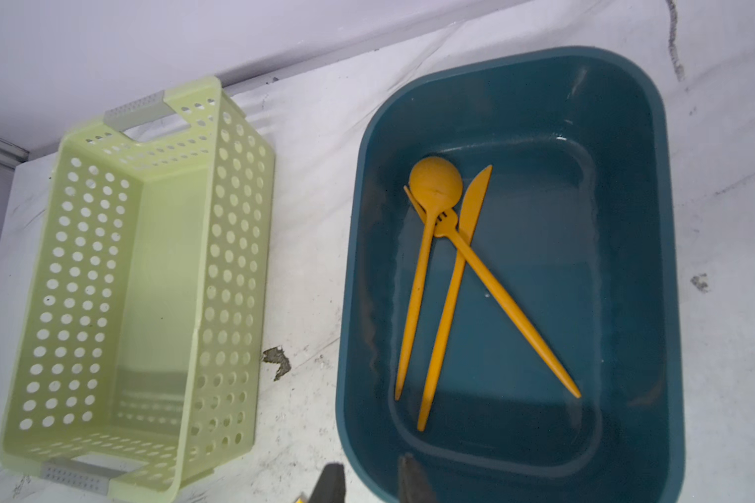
**Question:** I'm wondering whether the empty green basket is less wide than 4in. Answer yes or no.
**Answer:** no

**Question:** What's the camera's distance to the blue tub?
**Answer:** about 5.8in

**Question:** What distance separates the knife seen at column 453, row 288 from the fork seen at column 505, row 298?
**Answer:** about 1.4in

**Question:** How long would a straight line from the spoon seen at column 435, row 179 to the blue tub seen at column 668, row 308 be?
**Answer:** about 6.1in

